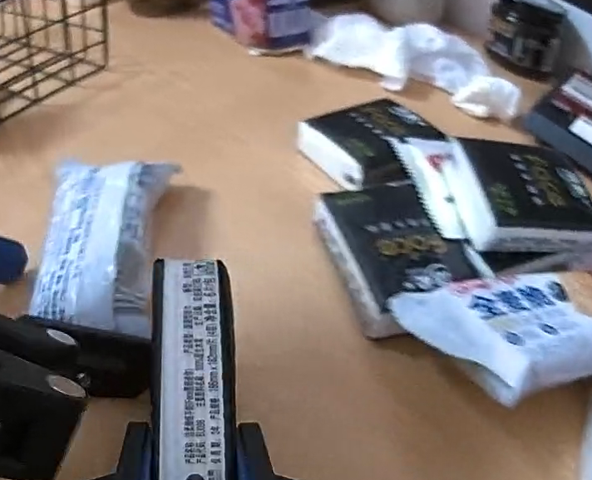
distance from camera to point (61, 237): 17.7 cm
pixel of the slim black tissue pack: (194, 389)
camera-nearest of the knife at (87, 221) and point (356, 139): not found
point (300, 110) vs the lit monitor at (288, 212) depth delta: lit monitor not found
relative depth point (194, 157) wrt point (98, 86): -5.6 cm
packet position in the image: (98, 239)
